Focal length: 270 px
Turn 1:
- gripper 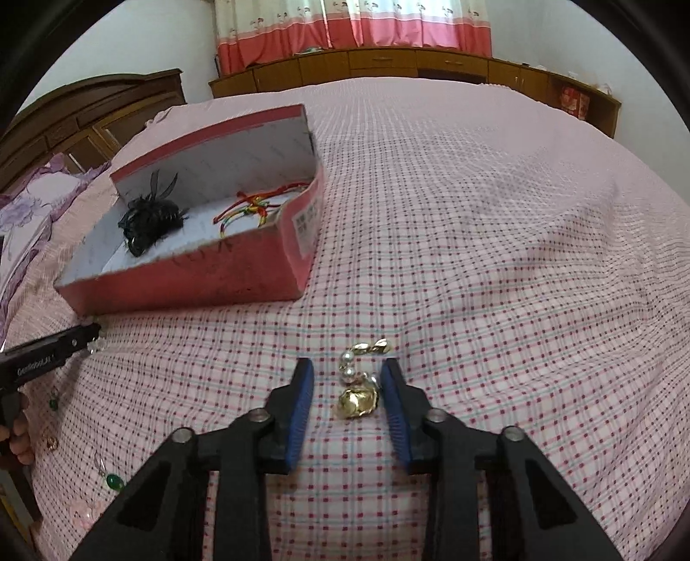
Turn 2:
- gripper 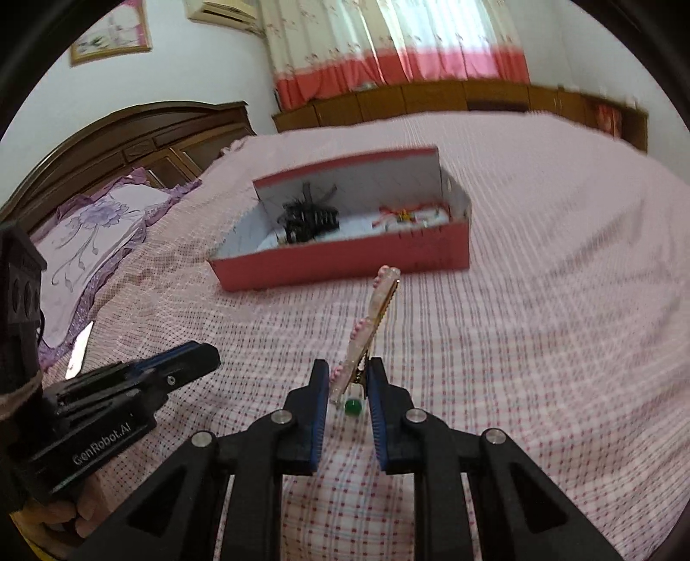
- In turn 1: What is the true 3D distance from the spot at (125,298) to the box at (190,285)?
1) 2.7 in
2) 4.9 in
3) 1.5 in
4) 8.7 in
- 1) 2.7 in
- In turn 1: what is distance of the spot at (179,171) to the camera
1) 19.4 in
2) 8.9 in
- 2) 8.9 in
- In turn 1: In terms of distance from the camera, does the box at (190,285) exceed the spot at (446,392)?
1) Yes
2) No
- 1) Yes
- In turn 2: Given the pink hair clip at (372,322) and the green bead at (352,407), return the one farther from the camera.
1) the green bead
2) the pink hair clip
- 1) the green bead
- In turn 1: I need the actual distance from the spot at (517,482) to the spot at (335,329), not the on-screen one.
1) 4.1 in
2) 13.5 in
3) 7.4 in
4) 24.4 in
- 1) 4.1 in
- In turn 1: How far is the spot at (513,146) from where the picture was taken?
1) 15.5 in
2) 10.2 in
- 2) 10.2 in
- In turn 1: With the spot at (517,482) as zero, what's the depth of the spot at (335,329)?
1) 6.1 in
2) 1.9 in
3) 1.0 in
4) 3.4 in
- 4) 3.4 in
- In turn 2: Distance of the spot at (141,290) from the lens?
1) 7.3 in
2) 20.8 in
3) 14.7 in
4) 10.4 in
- 3) 14.7 in
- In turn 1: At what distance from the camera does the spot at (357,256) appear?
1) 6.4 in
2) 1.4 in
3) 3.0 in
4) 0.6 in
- 1) 6.4 in
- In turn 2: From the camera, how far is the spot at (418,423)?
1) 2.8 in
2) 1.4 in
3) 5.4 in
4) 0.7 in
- 1) 2.8 in
